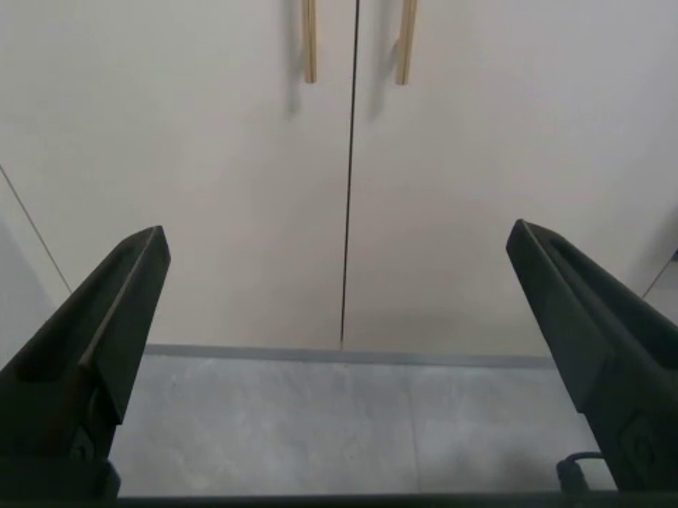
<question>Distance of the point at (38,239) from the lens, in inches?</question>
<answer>25.3 inches</answer>
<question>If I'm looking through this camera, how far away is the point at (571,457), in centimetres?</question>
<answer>68.4 centimetres</answer>
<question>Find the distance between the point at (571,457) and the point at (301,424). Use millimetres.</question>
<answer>396 millimetres</answer>
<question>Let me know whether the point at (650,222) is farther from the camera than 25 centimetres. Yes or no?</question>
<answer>Yes</answer>
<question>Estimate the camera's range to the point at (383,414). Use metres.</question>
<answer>0.705 metres</answer>
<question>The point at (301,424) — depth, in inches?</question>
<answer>27.0 inches</answer>
